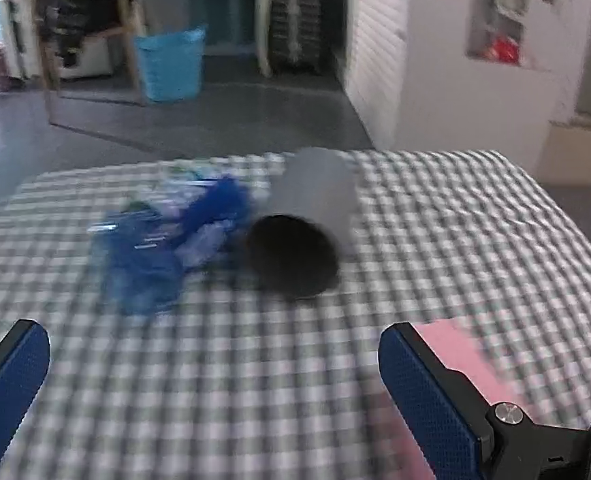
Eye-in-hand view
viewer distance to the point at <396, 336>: 10.8 cm
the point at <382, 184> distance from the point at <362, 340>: 18.5 cm
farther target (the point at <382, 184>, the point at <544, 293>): the point at <382, 184>
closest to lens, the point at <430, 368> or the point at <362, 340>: the point at <430, 368>
